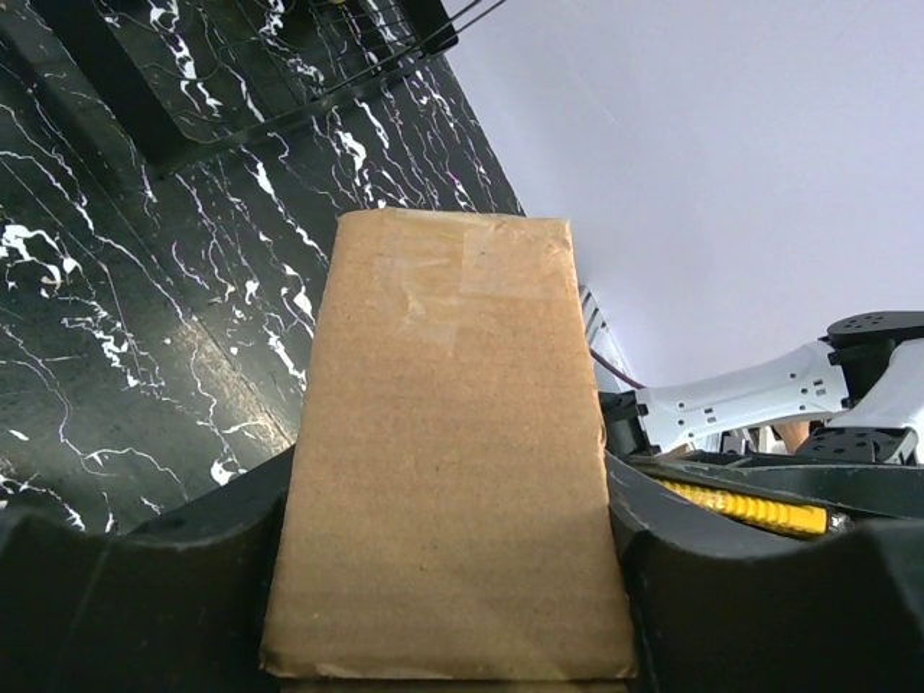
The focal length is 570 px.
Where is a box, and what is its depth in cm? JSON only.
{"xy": [448, 552], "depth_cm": 8.3}
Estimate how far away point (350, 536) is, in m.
0.083
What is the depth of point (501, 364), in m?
0.102
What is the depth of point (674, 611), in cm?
6.4
